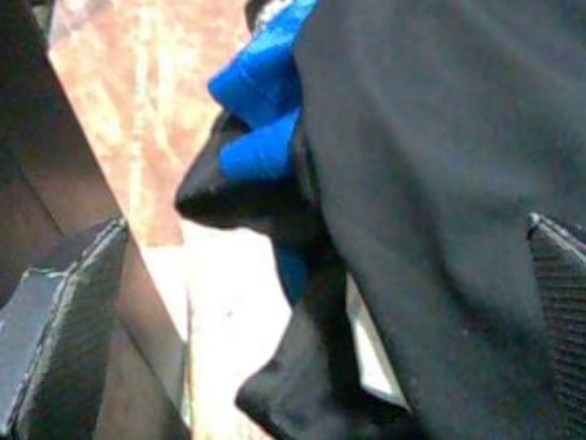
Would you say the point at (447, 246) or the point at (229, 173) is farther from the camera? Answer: The point at (229, 173), I'd say.
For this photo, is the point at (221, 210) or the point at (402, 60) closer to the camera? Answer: the point at (402, 60)
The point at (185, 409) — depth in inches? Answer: The camera is 26.0 inches from the point at (185, 409).
